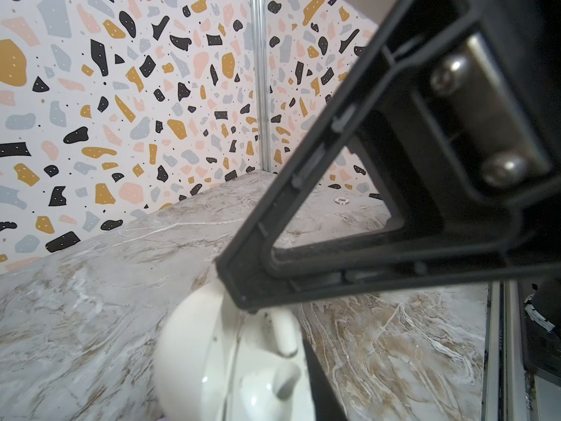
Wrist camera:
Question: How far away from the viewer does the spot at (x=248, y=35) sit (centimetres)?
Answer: about 76.5 cm

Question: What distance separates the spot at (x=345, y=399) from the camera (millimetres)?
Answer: about 250 mm

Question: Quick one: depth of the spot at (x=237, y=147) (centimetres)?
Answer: about 84.5 cm

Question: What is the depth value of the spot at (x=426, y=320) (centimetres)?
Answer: about 33.6 cm

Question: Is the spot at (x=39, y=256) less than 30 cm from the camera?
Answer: no

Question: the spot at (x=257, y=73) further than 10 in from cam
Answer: yes

